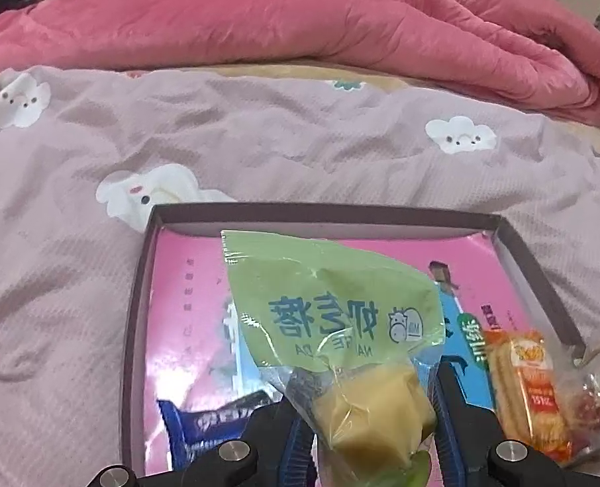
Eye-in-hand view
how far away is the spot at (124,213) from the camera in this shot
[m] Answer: That's 0.302 metres.
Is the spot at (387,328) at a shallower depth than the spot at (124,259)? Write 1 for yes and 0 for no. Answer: 1
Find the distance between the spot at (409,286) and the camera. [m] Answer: The camera is 0.128 metres from the spot at (409,286).
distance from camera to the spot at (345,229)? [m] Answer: Approximately 0.328 metres.
